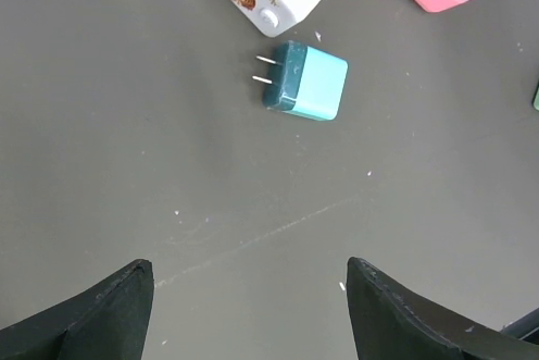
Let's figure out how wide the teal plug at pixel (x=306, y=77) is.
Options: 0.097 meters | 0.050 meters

0.050 meters

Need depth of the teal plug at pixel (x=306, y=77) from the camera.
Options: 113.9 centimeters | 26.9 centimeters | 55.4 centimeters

26.9 centimeters

